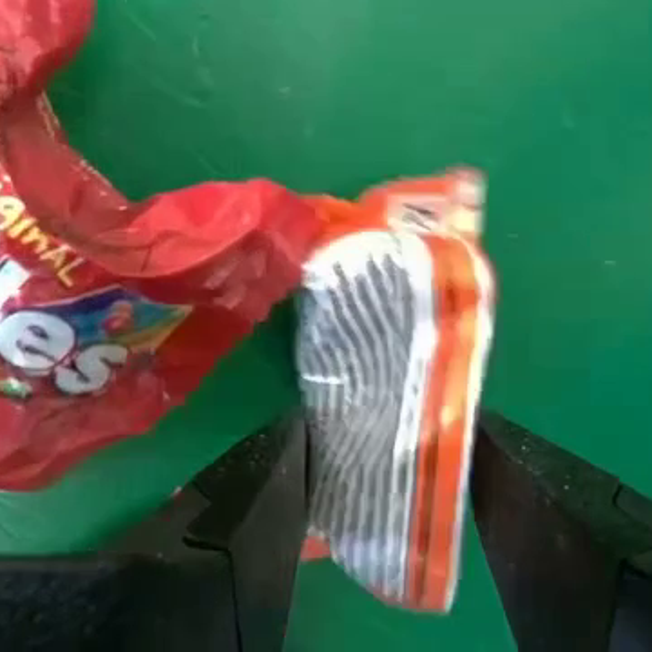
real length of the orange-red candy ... 6.9 cm
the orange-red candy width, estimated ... 3.0 cm
